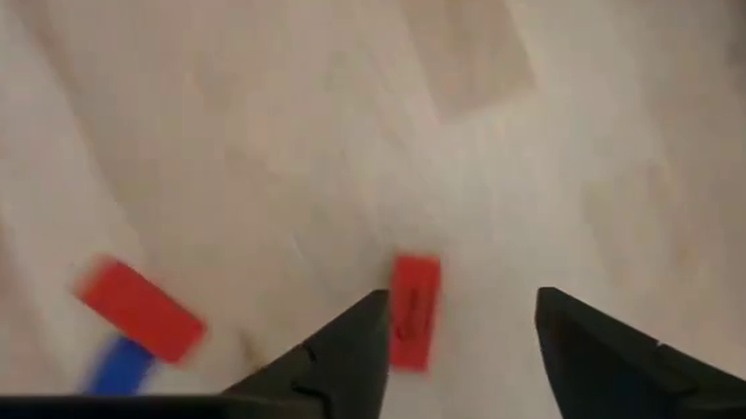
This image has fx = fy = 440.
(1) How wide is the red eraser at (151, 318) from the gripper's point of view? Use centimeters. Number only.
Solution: 2
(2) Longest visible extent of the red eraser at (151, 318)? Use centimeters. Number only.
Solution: 5
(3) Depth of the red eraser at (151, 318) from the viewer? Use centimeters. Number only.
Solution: 18
